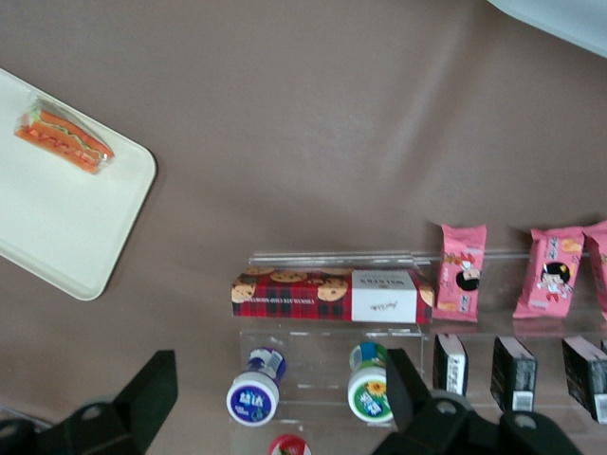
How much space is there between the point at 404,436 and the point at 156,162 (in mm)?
546

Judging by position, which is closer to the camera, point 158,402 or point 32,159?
point 158,402

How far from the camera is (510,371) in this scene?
1.268ft

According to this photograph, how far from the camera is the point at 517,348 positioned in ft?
1.317

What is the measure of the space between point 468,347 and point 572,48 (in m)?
0.413

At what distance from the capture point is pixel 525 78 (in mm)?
477

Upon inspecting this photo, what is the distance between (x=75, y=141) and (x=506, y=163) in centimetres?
58.9

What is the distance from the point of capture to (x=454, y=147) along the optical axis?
0.498m

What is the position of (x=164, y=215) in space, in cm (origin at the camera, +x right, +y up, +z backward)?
(-21.7, 1.9, -55.4)

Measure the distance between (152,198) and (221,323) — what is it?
0.219 m

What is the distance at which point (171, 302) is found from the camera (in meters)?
0.570

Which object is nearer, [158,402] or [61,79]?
[158,402]

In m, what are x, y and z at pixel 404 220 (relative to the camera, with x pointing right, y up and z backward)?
(0.137, 0.011, -0.517)

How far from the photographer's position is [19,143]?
0.563 m

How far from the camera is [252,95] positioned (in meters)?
0.518

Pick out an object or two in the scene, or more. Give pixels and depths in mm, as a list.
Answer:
- sandwich (64, 138): 482 mm
- tray (58, 237): 575 mm

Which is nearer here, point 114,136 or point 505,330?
point 505,330

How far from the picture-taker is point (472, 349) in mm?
492
